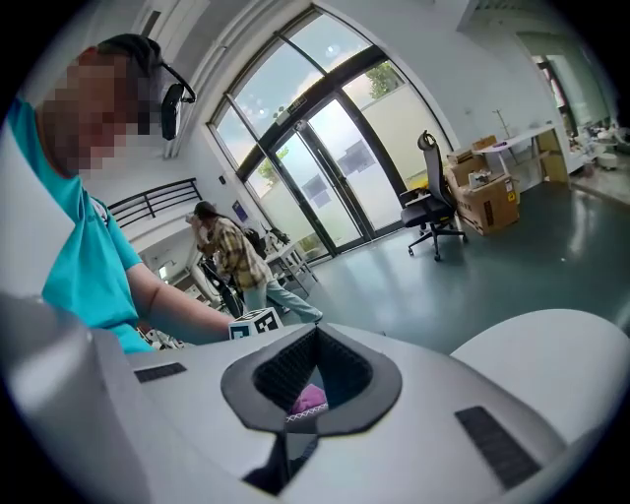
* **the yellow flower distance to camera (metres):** Not in the image
